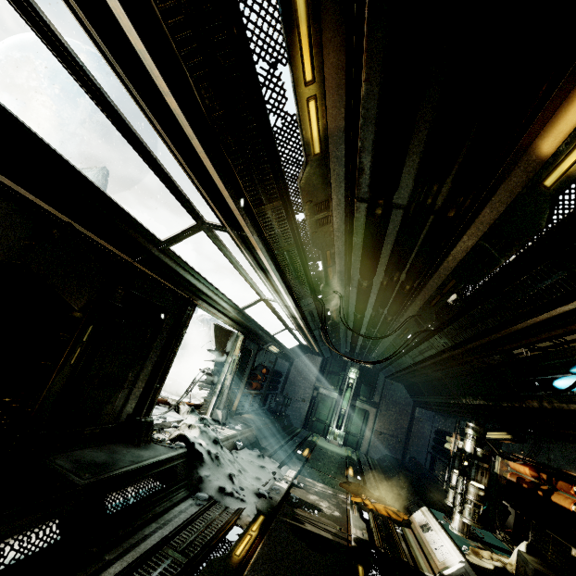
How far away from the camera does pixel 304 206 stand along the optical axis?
384 centimetres

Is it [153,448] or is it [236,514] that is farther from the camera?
[153,448]

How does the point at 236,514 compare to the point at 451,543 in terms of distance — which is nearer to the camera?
the point at 236,514

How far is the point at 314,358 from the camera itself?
1748 cm

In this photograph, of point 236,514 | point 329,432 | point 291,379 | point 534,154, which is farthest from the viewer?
point 291,379

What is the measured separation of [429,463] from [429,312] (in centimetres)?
1232

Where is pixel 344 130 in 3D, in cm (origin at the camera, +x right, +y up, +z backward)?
(54, 150, -282)

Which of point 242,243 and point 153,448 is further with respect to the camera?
point 153,448

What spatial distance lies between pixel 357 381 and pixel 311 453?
6.10m

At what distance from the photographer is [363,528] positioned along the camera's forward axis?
618 cm

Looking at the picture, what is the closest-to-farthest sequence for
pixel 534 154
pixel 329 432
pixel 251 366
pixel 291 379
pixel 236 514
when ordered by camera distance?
pixel 534 154
pixel 236 514
pixel 251 366
pixel 329 432
pixel 291 379

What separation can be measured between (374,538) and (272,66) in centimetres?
800

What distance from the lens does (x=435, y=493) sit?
10067 mm

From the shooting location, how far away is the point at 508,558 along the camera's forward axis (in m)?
6.04

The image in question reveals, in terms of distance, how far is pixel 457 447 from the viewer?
7.71m

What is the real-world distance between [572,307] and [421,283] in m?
2.81

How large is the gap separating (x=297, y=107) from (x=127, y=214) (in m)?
2.44

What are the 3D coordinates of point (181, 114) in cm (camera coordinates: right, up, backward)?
(-87, 141, -241)

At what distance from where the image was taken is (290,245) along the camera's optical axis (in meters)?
4.64

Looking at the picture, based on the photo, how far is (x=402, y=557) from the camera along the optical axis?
5.55 meters

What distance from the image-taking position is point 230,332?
977 centimetres

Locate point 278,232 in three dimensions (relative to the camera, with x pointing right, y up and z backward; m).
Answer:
(-0.14, 0.78, -4.22)

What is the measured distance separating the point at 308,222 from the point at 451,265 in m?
2.22
